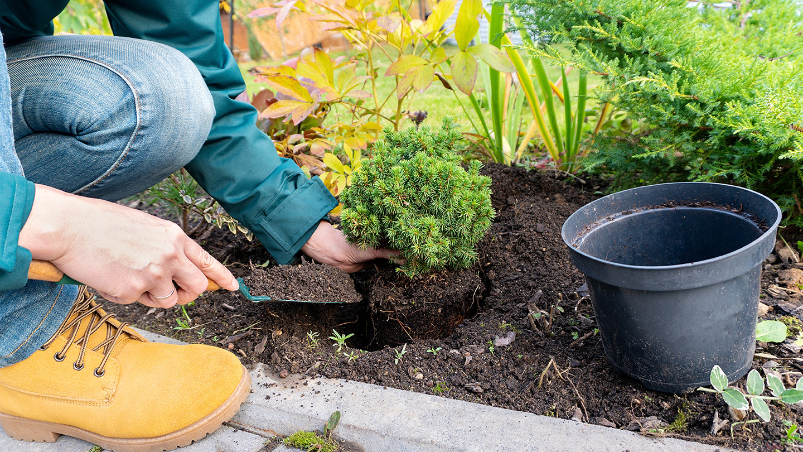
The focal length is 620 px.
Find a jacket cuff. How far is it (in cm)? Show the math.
Position in the image: (294, 220)
Edge pixels: (266, 249), (325, 186)
Span in pixels = sqrt((325 - 266)^2 + (249 - 186)^2) = 86 px
Real span ≈ 10.6 cm
Depth = focal length * real span / span in pixels = 620 * 10.6 / 86 = 76.4 cm
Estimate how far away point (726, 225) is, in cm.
58.8
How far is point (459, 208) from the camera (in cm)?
67.2
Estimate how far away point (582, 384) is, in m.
0.589
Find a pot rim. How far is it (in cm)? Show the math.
Position in the image: (653, 269)
Edge pixels: (565, 243), (779, 224)
Span in pixels = sqrt((779 - 565)^2 + (243 - 224)^2) = 215 px
Real span ≈ 17.7 cm
Depth = focal length * real span / span in pixels = 620 * 17.7 / 215 = 51.0 cm
